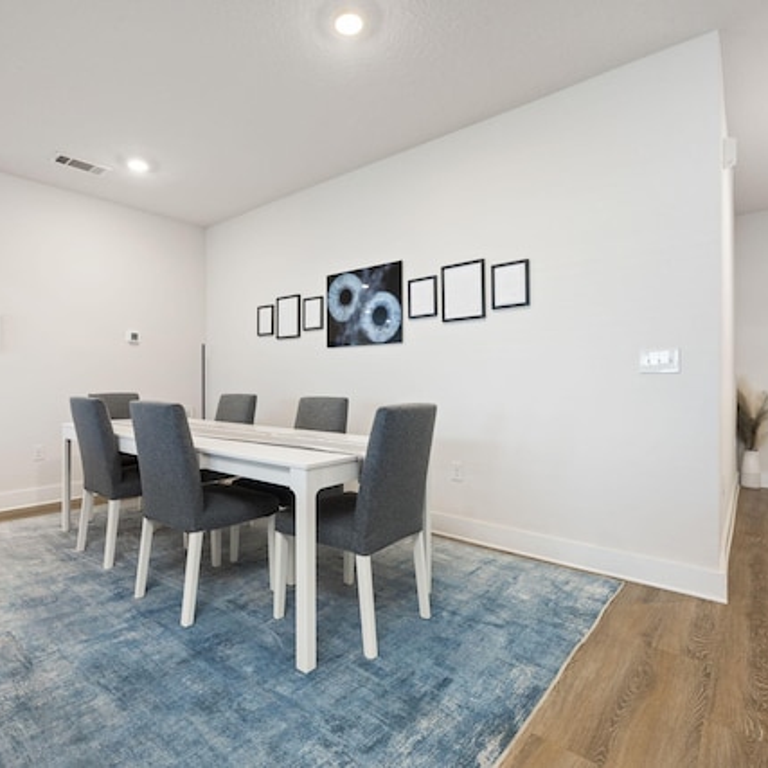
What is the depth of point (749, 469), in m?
4.711
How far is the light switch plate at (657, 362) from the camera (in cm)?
244.3
